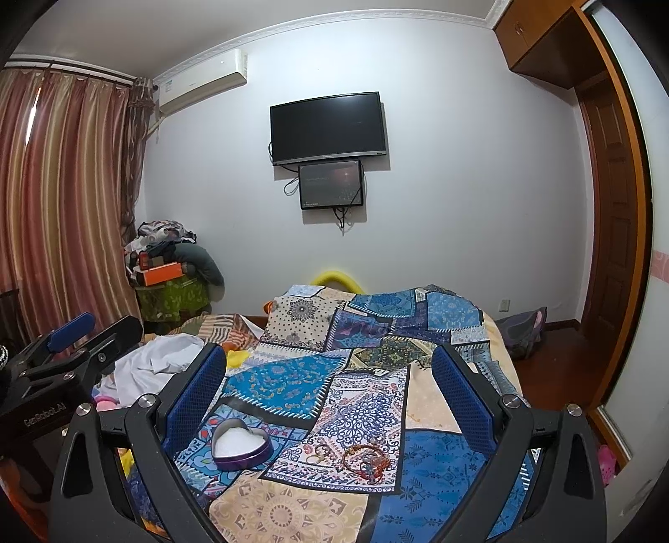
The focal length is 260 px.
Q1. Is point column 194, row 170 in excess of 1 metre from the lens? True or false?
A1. true

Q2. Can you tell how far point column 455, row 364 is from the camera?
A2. roughly 0.09 metres

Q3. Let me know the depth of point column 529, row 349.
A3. roughly 1.24 metres

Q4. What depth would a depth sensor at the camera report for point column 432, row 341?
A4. roughly 0.70 metres

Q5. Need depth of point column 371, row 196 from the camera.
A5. roughly 1.55 metres

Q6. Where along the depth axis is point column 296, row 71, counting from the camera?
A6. roughly 1.40 metres

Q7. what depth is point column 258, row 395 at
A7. roughly 0.47 metres

